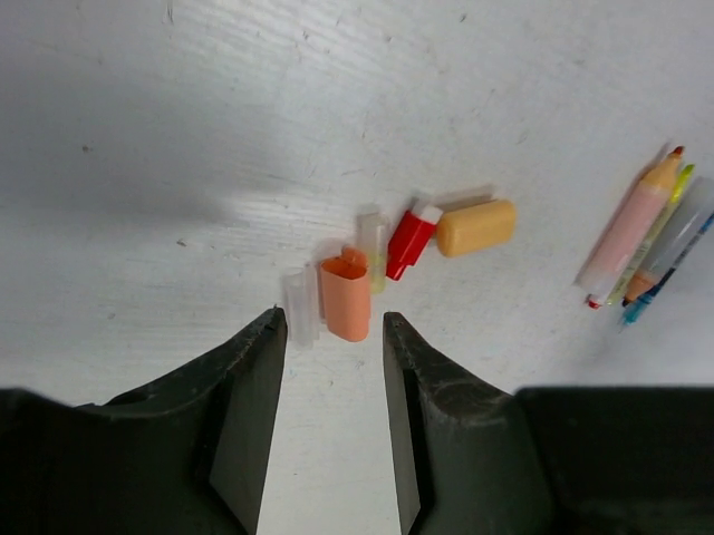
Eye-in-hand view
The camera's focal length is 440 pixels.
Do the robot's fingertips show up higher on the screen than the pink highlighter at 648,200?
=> no
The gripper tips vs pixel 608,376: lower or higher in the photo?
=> higher
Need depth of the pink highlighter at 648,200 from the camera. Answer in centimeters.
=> 26.7 cm
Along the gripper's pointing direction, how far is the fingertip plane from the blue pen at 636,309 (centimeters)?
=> 11.6 cm
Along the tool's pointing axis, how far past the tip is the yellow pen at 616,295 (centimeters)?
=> 10.7 cm
